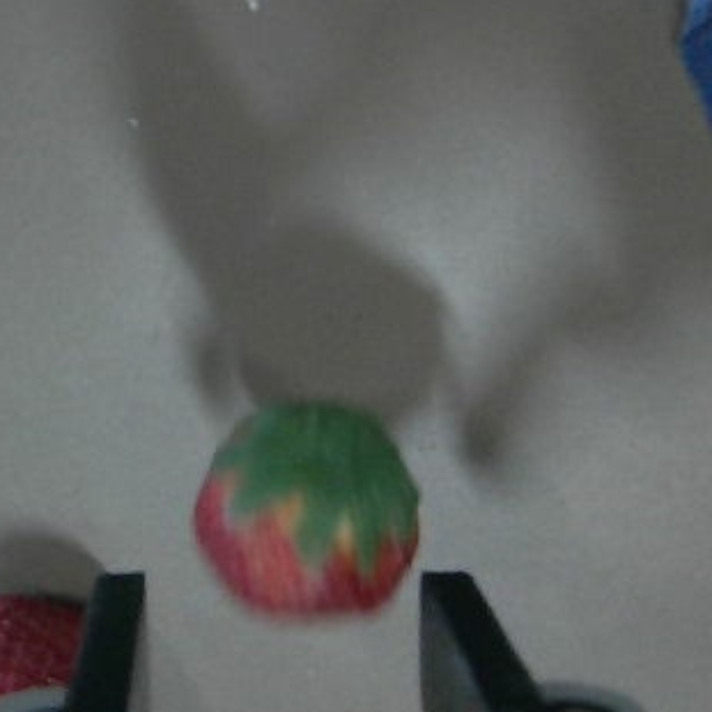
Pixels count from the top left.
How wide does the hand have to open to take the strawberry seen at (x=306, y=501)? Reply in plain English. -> About 1.3 in.
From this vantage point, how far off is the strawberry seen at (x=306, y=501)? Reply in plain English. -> I'd say 5.8 in.
